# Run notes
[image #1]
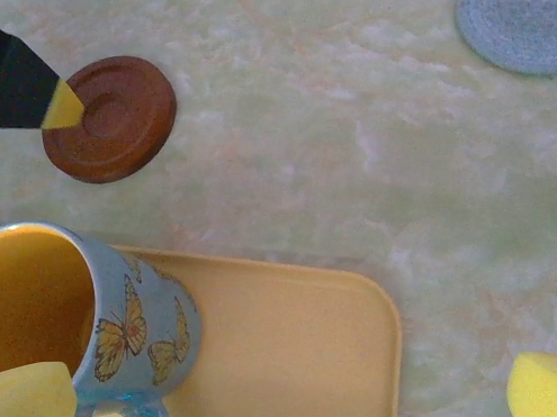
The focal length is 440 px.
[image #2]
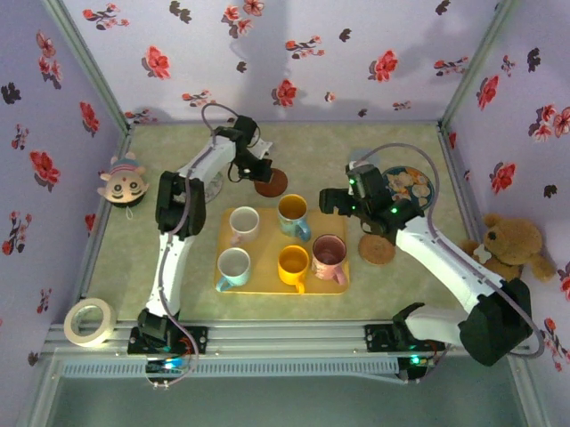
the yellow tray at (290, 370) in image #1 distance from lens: 25.8 cm.
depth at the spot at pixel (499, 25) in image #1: 30.4 cm.
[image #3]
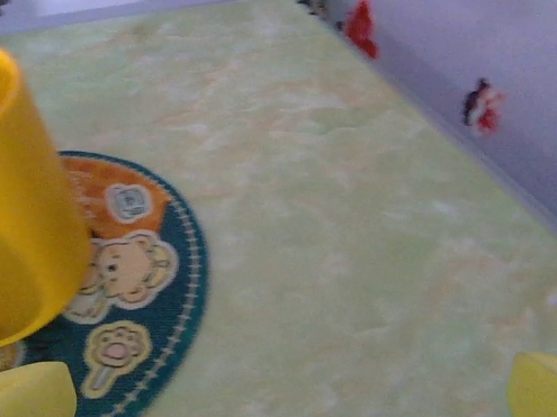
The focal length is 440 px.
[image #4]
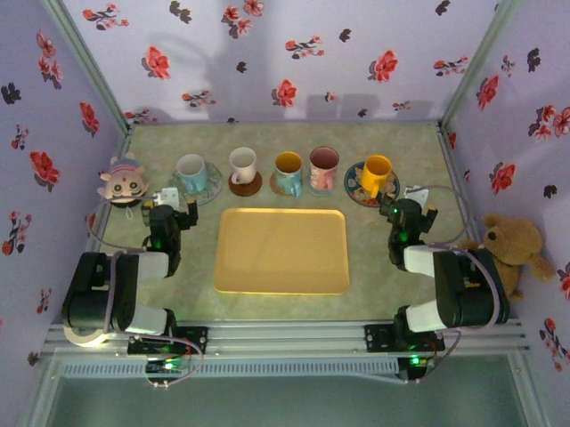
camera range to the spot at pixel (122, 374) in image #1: 19.2 cm.
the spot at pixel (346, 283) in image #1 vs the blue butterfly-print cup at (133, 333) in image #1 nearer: The blue butterfly-print cup at (133, 333) in image #1.
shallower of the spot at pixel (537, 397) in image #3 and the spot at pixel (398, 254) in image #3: The spot at pixel (537, 397) in image #3.
